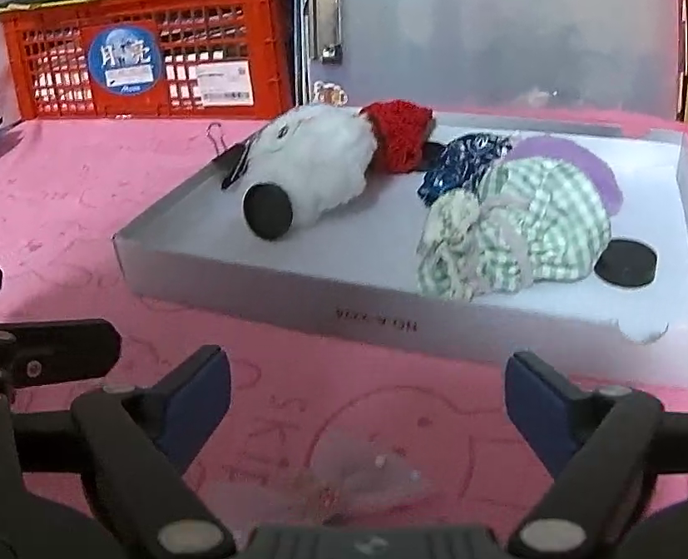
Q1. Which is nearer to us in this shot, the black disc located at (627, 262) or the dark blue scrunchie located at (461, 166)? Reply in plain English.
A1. The black disc is closest.

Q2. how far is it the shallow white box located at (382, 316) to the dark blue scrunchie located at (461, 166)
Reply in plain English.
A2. That's roughly 0.150 meters.

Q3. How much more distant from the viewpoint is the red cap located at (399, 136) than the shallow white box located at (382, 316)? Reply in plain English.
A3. Approximately 0.151 meters.

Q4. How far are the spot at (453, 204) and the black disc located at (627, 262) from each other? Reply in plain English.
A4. It comes to 0.096 meters.

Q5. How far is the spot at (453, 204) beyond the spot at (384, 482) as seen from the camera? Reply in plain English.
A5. Close to 0.075 meters.

